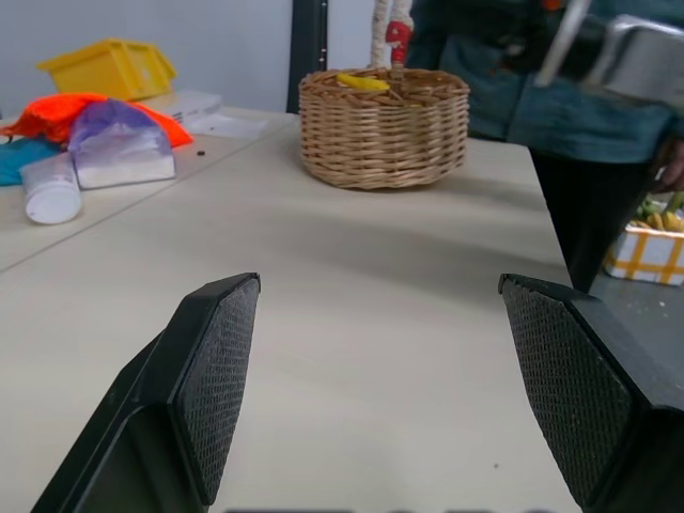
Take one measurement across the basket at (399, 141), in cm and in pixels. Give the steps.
Real size ≈ 17.8 cm
Opposite edges: (331, 69), (437, 180)
Size in pixels = sqrt((437 - 331)^2 + (180 - 69)^2) = 153 px
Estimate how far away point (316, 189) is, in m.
0.447
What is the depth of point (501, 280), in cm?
10.6
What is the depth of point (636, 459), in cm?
6.0
